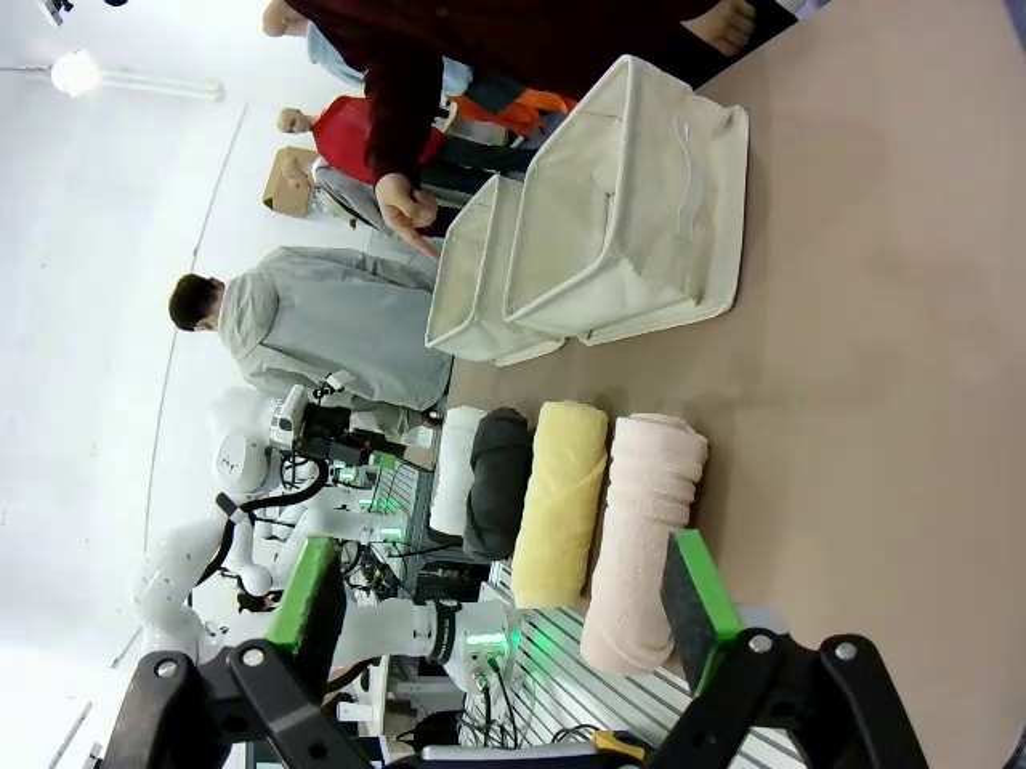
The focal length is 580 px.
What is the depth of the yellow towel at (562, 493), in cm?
61.4
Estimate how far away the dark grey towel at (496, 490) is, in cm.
80.0
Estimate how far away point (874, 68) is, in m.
0.34
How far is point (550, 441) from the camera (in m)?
0.61
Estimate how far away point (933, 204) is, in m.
0.29
